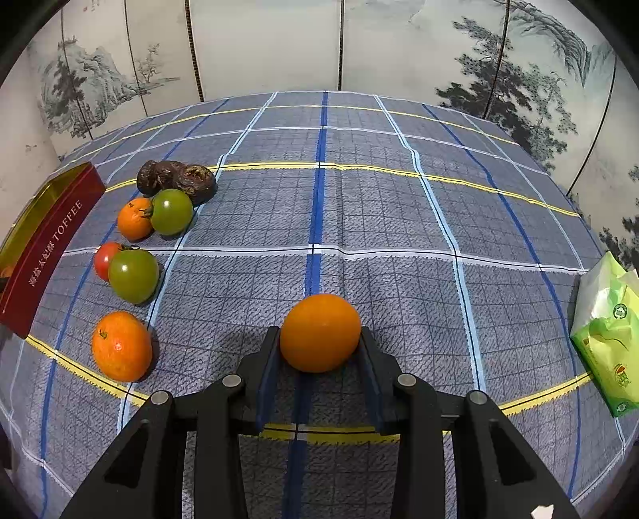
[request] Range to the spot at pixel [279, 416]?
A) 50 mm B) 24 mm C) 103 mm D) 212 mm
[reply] C
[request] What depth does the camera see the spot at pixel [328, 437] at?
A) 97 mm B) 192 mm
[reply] A
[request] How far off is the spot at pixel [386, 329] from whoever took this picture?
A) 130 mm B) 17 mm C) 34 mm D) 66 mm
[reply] A
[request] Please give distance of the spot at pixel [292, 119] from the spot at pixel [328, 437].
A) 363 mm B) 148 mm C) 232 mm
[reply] A
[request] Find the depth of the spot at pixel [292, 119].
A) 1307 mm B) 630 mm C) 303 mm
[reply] C
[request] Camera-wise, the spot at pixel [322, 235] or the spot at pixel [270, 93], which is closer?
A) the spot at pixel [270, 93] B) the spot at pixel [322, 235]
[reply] B
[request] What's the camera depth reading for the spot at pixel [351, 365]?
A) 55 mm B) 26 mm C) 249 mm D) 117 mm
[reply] D
